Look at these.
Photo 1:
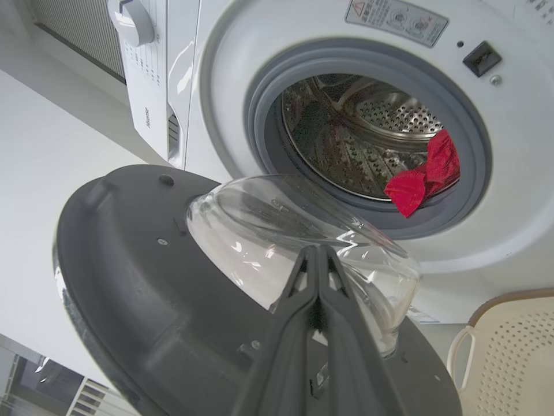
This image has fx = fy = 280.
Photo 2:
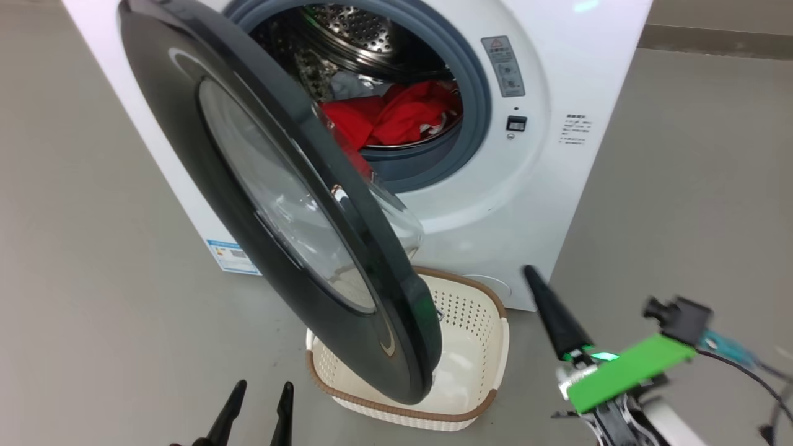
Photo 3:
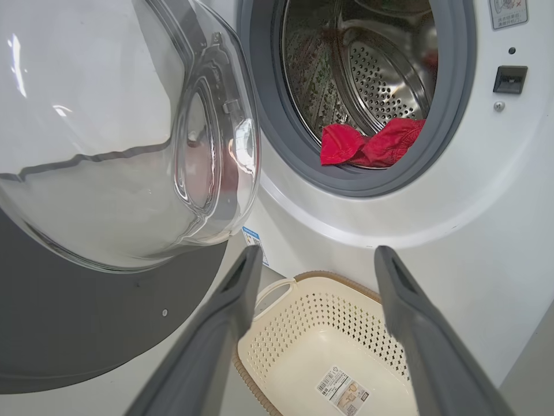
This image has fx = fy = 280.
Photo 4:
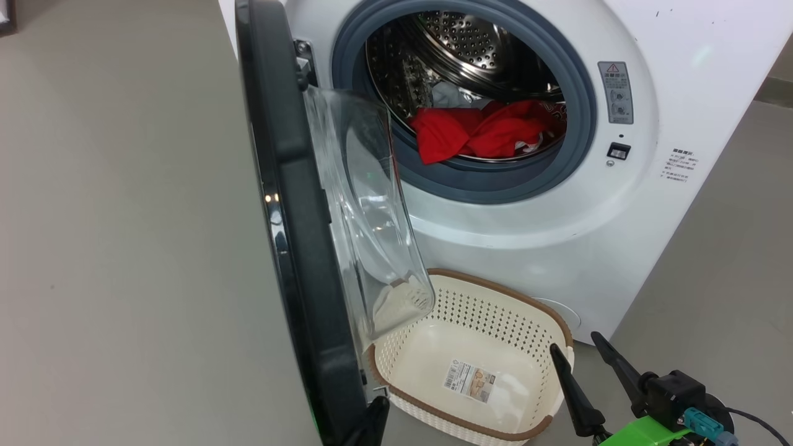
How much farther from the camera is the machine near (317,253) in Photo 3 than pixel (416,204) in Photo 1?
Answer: 0.070 m
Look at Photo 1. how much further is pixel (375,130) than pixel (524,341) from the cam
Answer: 0.318 m
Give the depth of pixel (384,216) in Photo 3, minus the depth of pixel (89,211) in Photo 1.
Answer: 0.176 m
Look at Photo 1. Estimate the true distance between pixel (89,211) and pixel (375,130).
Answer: 0.687 m
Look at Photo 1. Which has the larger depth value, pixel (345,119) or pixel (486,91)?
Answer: Pixel (345,119)
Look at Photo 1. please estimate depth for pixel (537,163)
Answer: 0.252 m
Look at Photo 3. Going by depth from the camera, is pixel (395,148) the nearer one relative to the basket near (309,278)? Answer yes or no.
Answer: Yes
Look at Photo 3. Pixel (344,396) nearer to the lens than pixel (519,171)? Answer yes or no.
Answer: No
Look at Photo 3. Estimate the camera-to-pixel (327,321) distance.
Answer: 0.558 m
